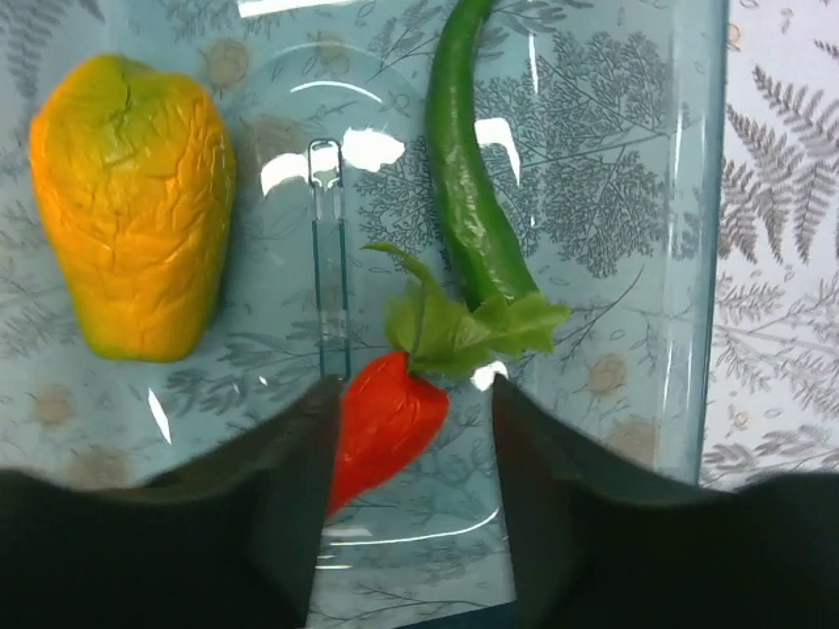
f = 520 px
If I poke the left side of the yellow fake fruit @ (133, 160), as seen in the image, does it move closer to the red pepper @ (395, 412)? yes
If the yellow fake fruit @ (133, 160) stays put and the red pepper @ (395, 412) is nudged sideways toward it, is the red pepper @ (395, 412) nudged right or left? left
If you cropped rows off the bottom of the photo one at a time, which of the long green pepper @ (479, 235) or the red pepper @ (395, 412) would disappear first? the red pepper
